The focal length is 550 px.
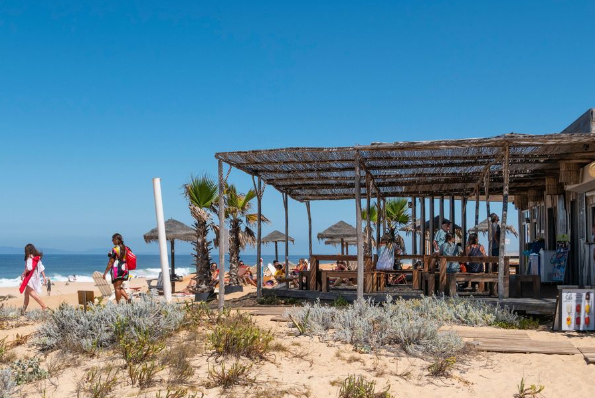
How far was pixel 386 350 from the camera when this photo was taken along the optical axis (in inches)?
267

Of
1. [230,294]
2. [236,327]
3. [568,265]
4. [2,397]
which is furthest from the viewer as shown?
[230,294]

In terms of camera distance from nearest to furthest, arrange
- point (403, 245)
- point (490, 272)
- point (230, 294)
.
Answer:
point (490, 272) → point (230, 294) → point (403, 245)

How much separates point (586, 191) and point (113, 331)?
30.7ft

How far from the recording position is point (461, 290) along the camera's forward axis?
11.6 m

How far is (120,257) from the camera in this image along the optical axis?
9.05 metres

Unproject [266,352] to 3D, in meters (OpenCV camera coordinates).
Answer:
(-0.36, 1.80, 6.46)

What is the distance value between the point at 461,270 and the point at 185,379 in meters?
7.44

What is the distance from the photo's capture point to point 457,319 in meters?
8.47

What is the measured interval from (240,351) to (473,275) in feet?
16.3

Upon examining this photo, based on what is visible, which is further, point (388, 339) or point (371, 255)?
point (371, 255)

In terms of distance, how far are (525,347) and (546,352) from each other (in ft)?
0.82

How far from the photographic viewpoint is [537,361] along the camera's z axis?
21.1ft

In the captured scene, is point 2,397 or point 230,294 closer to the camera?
point 2,397

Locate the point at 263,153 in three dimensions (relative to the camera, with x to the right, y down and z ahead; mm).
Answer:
(-572, -781, 9385)

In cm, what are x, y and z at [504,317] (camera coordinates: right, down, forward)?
(319, 183, 850)

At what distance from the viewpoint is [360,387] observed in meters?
5.27

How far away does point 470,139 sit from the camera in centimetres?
855

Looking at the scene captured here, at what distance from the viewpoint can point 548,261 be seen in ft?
43.3

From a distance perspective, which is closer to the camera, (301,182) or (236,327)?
(236,327)

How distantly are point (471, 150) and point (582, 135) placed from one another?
184 centimetres

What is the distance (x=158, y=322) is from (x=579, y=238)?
9.06 meters

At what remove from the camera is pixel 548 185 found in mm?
12539
